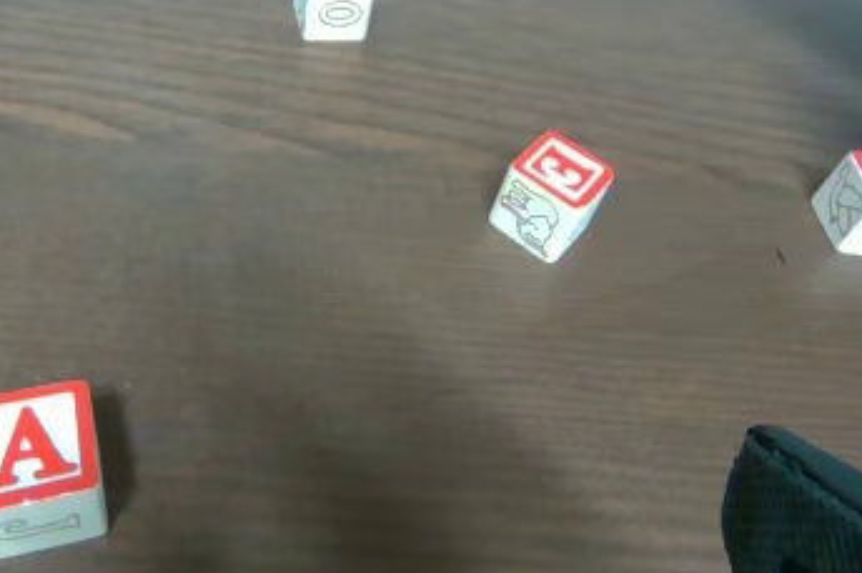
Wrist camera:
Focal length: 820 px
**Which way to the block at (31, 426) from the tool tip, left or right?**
left

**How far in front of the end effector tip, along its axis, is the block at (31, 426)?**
8.1 centimeters

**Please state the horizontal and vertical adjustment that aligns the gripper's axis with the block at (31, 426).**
left 7.7 centimeters / down 7.0 centimeters

